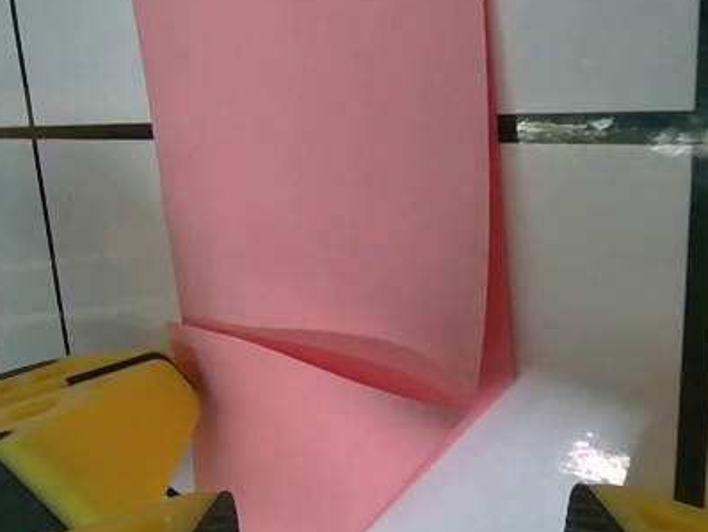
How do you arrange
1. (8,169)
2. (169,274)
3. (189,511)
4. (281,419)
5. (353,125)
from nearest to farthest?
(189,511) → (353,125) → (281,419) → (169,274) → (8,169)

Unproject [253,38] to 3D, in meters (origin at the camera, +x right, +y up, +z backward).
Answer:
(-0.019, 0.043, -0.133)

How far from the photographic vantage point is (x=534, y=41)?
0.300 feet

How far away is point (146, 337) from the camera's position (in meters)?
0.191

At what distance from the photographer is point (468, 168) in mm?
103

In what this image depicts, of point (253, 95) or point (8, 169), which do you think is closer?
point (253, 95)

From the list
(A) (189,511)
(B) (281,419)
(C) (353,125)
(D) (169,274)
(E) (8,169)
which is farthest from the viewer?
(E) (8,169)

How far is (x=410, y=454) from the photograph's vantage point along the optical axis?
0.124 metres

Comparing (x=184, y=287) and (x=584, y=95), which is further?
(x=184, y=287)

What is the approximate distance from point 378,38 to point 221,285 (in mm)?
71

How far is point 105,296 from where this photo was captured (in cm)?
20.5

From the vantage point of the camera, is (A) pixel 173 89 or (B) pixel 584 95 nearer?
(B) pixel 584 95

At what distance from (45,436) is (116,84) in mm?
89

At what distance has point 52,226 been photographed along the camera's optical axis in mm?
223

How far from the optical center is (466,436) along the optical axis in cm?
11.5

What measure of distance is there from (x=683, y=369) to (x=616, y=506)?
0.019 meters

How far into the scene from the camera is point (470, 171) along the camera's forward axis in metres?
0.103

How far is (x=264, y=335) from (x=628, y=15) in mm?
96

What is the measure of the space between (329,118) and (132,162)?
75 mm

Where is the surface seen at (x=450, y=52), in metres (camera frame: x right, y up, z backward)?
(0.014, 0.031, -0.101)

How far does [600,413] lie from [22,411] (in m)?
0.113

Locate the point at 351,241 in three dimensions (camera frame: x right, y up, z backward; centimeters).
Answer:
(0.0, 0.4, -12.5)

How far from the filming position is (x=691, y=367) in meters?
0.085
